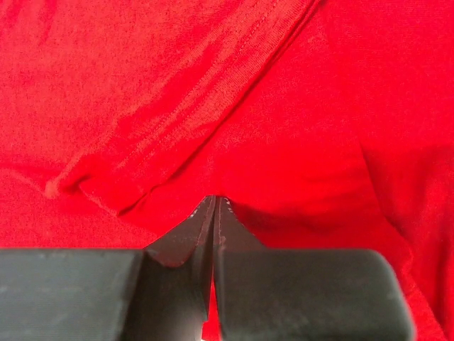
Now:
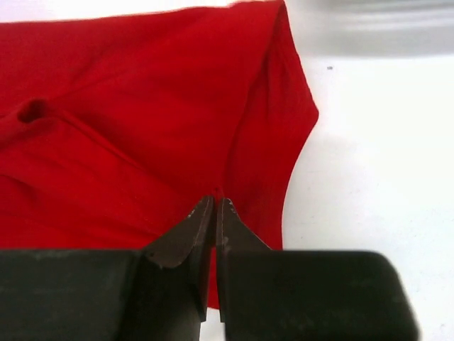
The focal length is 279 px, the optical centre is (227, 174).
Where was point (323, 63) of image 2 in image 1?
out of view
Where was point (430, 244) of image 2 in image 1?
out of view
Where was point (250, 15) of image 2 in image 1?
out of view
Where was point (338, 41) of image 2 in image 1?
out of view
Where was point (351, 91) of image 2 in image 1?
out of view
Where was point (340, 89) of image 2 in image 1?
out of view
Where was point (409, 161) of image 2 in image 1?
out of view
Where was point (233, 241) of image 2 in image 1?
on the gripper
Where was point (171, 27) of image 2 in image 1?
out of view
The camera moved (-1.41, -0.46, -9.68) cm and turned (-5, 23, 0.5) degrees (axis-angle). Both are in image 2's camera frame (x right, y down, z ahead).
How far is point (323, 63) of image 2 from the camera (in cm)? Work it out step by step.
Same point in image 1: out of view, so can't triangulate
Depth by eye ≈ 21.4 cm
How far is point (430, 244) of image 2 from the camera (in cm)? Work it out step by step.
Same point in image 1: out of view, so can't triangulate
Depth by eye ≈ 27.0 cm
